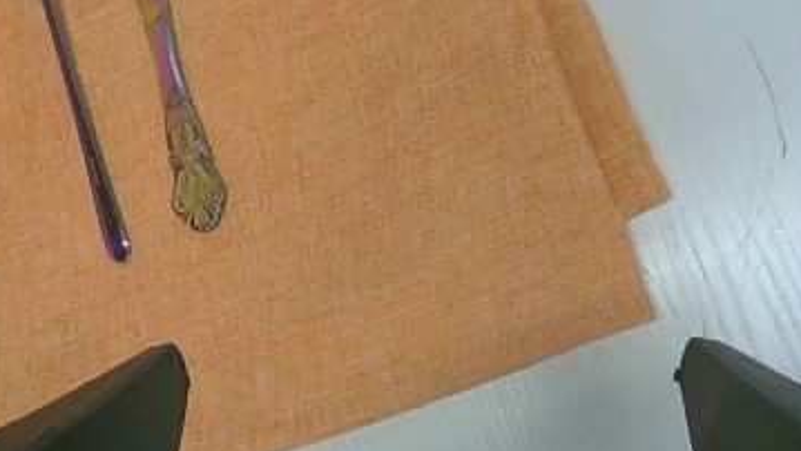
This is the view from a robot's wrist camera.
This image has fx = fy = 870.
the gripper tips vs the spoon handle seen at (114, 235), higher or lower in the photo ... lower
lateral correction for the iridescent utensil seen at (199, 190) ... left
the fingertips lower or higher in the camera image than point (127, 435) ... higher
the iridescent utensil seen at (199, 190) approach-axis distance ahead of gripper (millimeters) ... 191
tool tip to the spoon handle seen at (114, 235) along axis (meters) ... 0.183
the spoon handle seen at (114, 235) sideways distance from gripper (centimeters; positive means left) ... 14.9
